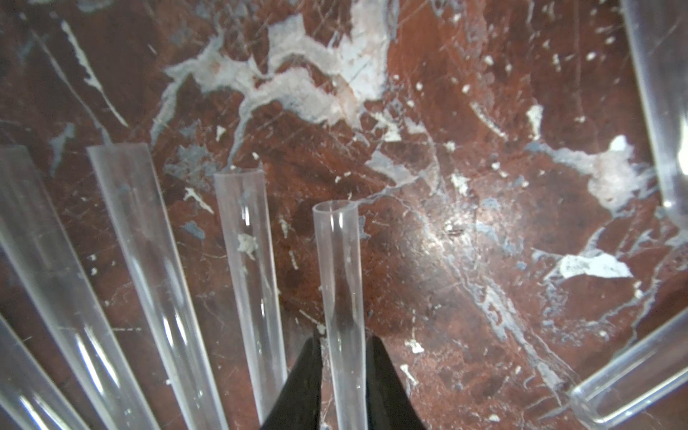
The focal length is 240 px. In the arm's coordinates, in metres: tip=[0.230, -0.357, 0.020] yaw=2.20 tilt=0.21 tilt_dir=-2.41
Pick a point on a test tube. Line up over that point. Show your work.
Test tube: pixel (335, 214)
Where the gripper would land: (343, 336)
Offset right in the picture ≈ -0.003 m
Offset up in the picture ≈ 0.050 m
Picture right, in the arm's axes = (cos(yaw), sin(yaw)) = (cos(2.20), sin(2.20)) = (-0.589, 0.808)
Picture up, in the arm's axes = (-sin(yaw), cos(yaw)) = (-0.808, -0.589)
Move = offset right * picture right + offset up * picture up = -0.003 * (-0.589, 0.808) + 0.050 * (-0.808, -0.589) = (-0.039, -0.032) m
New position = tip + move = (0.230, -0.357) + (-0.039, -0.032) = (0.191, -0.389) m
Distance to move = sqrt((-0.039)^2 + (-0.032)^2) = 0.050 m
Lined up already (within 0.02 m)? 0.050 >= 0.02, so no
